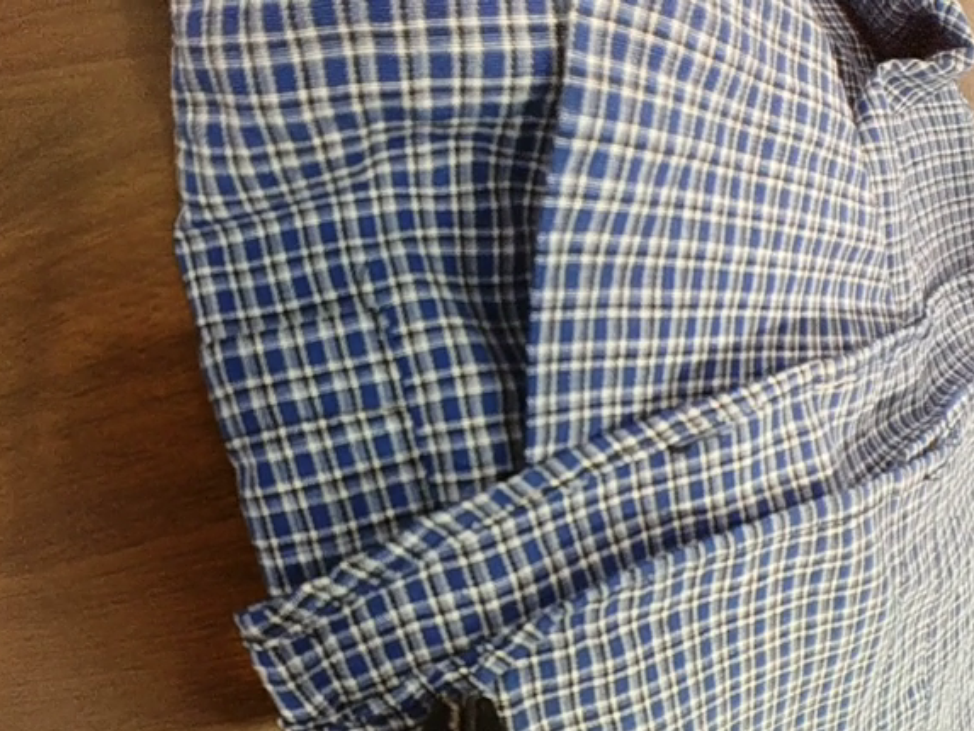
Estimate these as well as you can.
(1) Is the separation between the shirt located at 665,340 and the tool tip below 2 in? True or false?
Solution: false
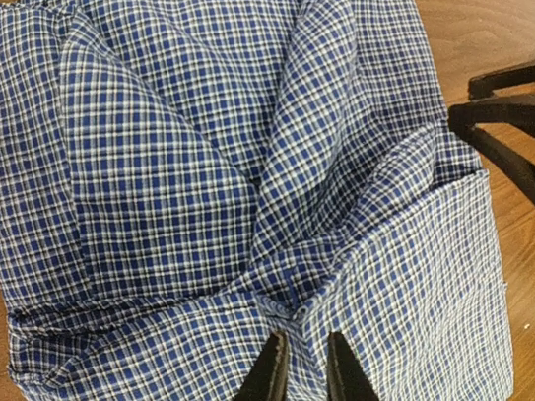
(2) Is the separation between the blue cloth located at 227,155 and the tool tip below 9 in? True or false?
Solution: true
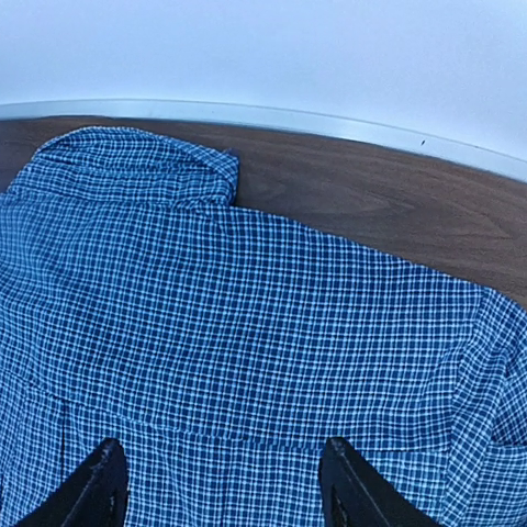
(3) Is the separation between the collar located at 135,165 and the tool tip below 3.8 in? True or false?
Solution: false
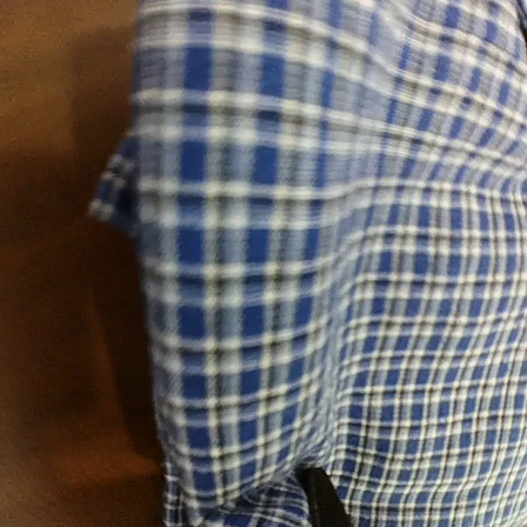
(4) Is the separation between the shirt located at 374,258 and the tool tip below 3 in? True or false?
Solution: true
